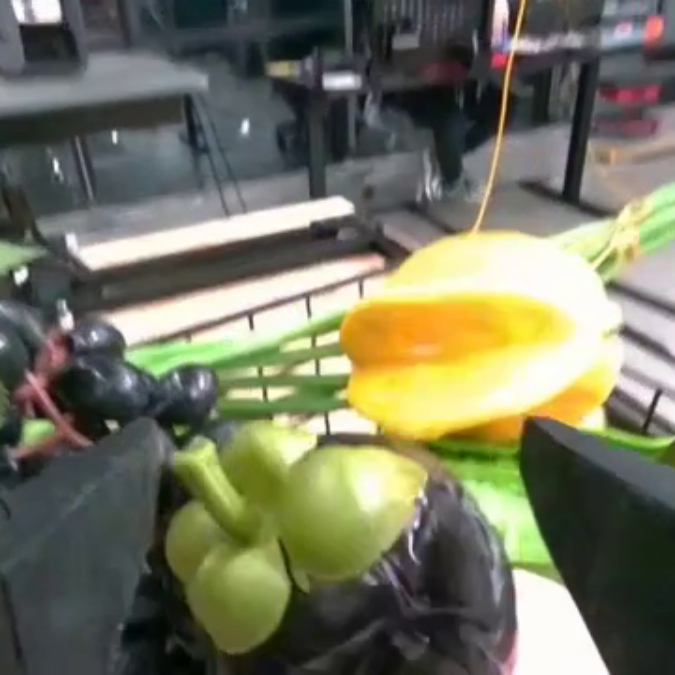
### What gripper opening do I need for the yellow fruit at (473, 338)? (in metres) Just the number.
0.086

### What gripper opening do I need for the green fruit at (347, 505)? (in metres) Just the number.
0.023

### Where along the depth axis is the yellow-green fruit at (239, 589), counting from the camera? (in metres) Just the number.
0.110

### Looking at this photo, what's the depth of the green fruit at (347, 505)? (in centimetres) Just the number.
11.1

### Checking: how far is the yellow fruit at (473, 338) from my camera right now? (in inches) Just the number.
7.1

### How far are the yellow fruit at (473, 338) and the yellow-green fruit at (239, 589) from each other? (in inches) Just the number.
4.1

